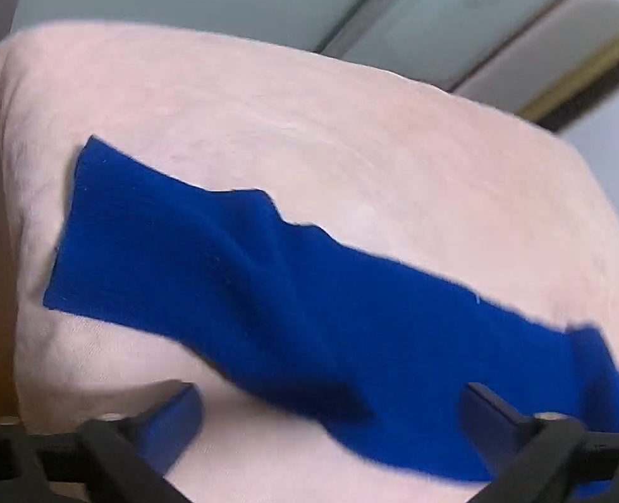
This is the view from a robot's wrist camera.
From the lens, pixel (187,88) is about 21.4 centimeters away.
Measured from the camera, pixel (365,141) is 27.2 centimeters away.
The distance separating pixel (76,393) and pixel (386,303) is roughly 13.6 centimeters.
From where the picture was taken, pixel (386,303) is about 21.0 centimeters away.
